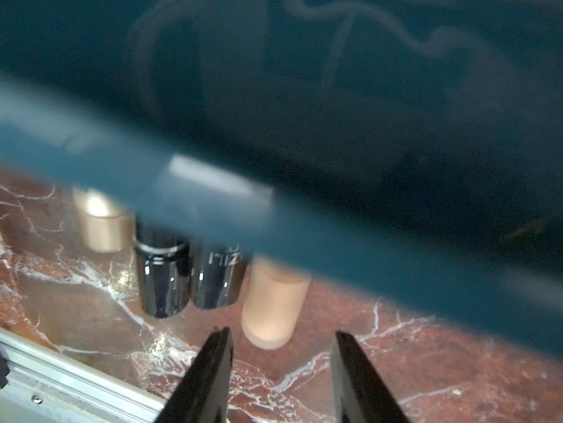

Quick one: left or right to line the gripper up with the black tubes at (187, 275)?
left
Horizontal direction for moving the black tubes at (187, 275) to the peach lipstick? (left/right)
right
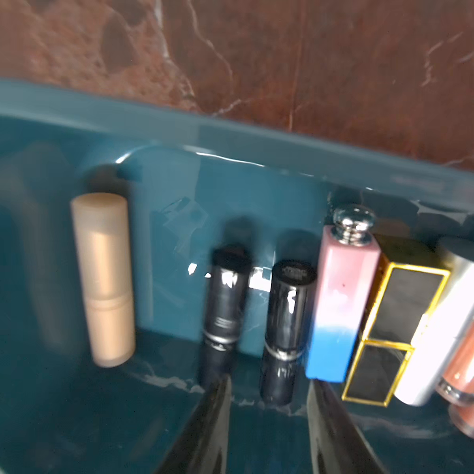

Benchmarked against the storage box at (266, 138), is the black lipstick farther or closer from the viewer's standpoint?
farther
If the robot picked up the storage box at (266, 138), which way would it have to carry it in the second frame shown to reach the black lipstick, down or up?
down
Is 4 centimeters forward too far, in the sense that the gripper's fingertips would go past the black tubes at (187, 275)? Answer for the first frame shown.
yes
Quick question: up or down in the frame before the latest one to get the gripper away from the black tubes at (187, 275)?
down
